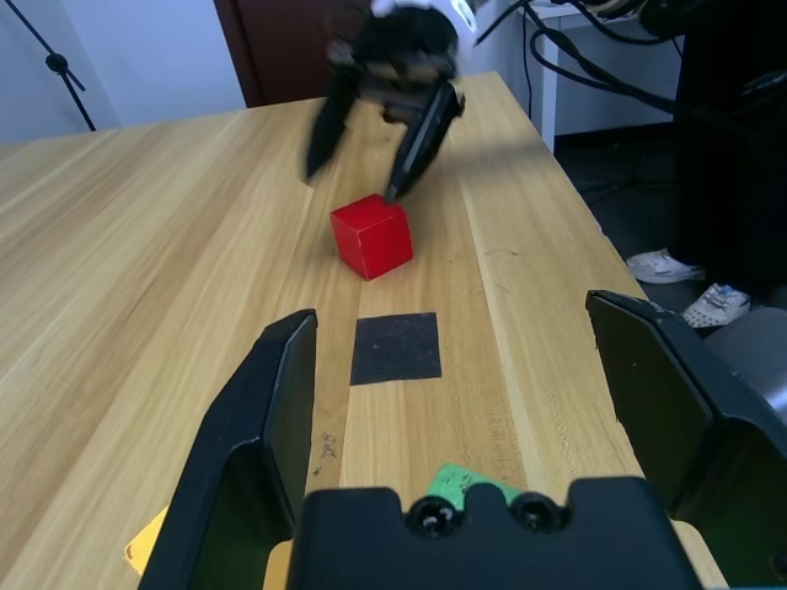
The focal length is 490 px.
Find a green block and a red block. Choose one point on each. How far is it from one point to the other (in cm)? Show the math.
Green block: at (455, 479), depth ~ 16.2 cm
Red block: at (370, 228), depth ~ 31.1 cm
Gap across the image ~ 11.2 cm
Depth gap = 31.1 - 16.2 = 14.9 cm
Distance = sqrt(gap across the image**2 + depth gap**2) = sqrt(11.2**2 + 14.9**2) = 18.6 cm
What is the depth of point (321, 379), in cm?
26.4
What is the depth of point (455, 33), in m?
0.301
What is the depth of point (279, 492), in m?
0.079
